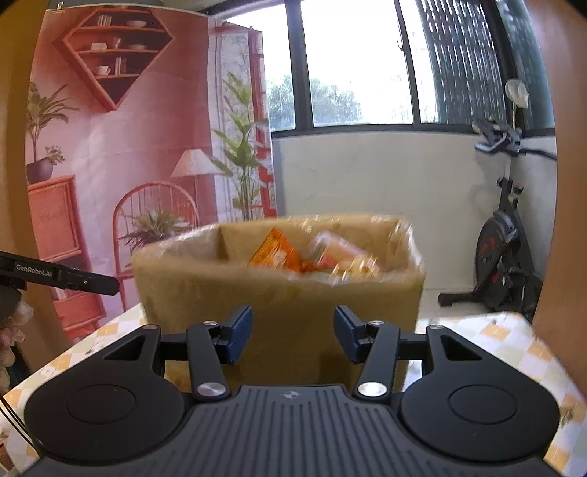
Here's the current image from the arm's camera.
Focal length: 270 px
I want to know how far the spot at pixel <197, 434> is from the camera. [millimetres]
41 mm
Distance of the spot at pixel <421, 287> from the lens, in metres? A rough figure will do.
0.18 m
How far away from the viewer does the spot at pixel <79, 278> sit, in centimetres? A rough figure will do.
18 cm
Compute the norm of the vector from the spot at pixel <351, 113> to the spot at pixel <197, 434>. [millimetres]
1906 mm
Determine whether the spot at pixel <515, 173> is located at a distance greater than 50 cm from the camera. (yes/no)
yes
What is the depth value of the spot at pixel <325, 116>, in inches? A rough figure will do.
67 in
